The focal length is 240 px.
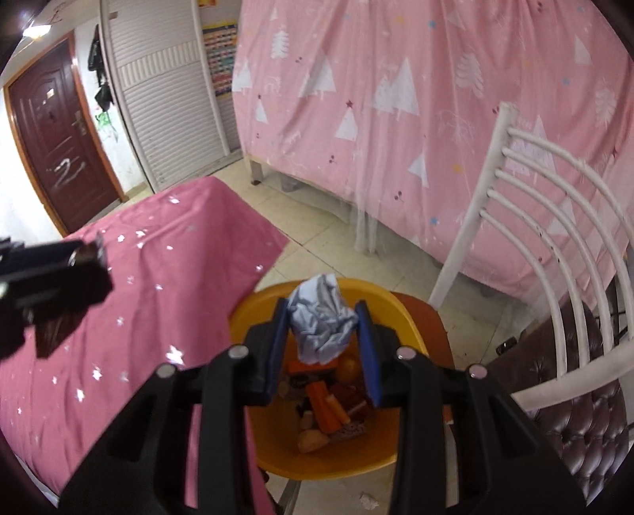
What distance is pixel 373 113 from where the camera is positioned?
0.815 meters

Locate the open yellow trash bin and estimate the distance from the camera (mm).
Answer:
(254,313), 273 mm

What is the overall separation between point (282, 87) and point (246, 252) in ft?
3.556

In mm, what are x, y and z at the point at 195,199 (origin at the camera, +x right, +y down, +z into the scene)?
(-145, -57, 250)

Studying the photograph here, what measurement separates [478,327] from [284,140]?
4.276 feet

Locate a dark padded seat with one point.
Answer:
(586, 429)

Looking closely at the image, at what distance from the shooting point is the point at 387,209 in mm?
925

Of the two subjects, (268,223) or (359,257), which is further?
(359,257)

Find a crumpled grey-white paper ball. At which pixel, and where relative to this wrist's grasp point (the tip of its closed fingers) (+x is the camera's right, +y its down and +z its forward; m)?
(321,321), offset (-0.001, -0.005, -0.028)

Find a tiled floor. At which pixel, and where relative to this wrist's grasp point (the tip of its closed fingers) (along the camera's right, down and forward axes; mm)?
(317, 242), offset (-24, -73, 1129)

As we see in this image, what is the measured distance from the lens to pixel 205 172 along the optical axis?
1.891 m

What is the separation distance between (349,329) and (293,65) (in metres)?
1.222

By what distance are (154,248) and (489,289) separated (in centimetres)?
124.0

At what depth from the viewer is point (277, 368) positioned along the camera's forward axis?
0.258ft

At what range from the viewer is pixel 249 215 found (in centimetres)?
33.0

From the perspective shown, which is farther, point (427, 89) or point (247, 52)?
point (247, 52)

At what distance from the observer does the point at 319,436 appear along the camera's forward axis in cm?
30.0

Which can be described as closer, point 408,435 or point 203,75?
point 408,435

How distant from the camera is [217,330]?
0.519ft

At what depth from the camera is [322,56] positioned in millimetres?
801

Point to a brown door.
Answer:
(56, 143)

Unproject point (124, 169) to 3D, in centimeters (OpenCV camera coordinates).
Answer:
(-198.1, -80.0, 174.5)

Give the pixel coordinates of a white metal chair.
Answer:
(527, 222)
